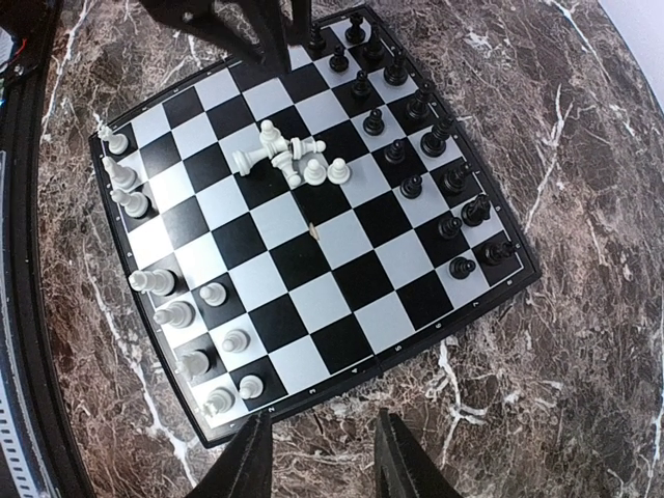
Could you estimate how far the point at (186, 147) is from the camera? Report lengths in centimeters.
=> 25.6 centimeters from the camera.
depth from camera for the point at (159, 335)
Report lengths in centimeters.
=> About 23.5 centimeters from the camera.
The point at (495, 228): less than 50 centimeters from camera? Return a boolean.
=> true
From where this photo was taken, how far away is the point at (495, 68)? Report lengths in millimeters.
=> Estimated at 278 millimeters.
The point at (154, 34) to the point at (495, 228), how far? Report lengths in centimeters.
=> I'd say 37.1 centimeters.
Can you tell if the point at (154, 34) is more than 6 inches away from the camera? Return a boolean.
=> true
